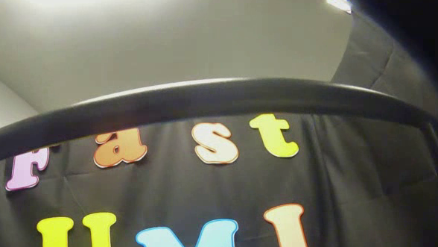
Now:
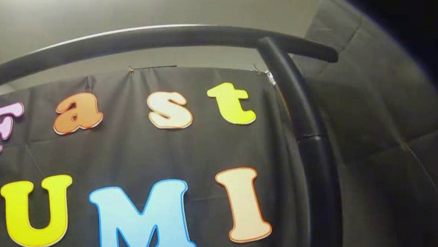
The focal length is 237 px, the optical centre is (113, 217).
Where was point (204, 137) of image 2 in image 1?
[250, 172]
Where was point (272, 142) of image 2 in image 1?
[315, 176]
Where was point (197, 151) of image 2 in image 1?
[244, 187]
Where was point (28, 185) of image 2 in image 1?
[68, 221]
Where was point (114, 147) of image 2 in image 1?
[160, 183]
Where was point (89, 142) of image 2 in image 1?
[132, 177]
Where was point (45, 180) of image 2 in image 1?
[86, 218]
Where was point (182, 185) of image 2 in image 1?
[232, 225]
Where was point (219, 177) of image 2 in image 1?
[267, 215]
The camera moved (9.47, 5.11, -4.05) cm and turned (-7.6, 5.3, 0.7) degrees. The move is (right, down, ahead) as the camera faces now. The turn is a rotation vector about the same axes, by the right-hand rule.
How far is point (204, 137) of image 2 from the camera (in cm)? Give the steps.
Match in image 1: (250, 172)
Lens distortion: too large to triangulate
Depth ~ 87.0 cm
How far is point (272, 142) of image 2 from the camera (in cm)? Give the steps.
Match in image 1: (315, 176)
Lens distortion: too large to triangulate
Depth ~ 80.2 cm
